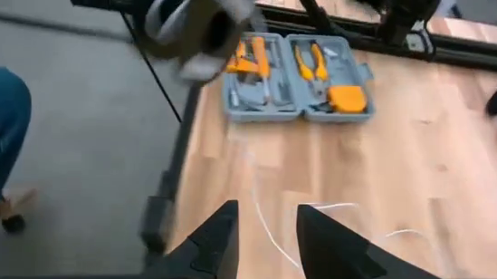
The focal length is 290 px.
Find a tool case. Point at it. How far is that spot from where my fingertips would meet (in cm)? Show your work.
Where the fingertips would meet: pixel (270, 214), depth ≈ 10.9 cm
Tool case: pixel (293, 102), depth ≈ 46.5 cm
Forward = object depth − fingertip depth = 46.5 − 10.9 = 35.6 cm
Right of the fingertips ≈ 7.1 cm
Down from the fingertips ≈ -11.6 cm
Total distance = √(forward² + right² + down²) = √(35.6² + 7.1² + (-11.6)²) = 38.1 cm
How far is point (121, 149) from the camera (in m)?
1.26
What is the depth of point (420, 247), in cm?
39.0
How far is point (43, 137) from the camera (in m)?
1.24
